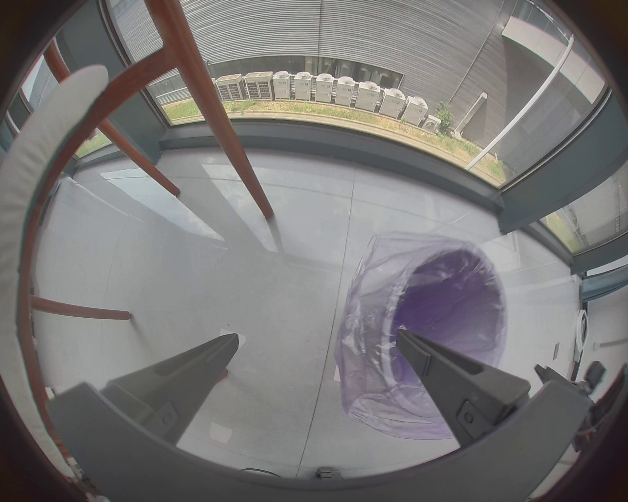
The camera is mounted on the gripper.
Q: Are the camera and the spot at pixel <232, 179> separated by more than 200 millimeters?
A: Yes
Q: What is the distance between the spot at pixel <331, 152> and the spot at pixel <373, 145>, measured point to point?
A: 131 millimeters
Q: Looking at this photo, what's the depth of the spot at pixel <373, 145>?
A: 451 millimeters
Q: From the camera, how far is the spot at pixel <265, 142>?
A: 465 millimeters
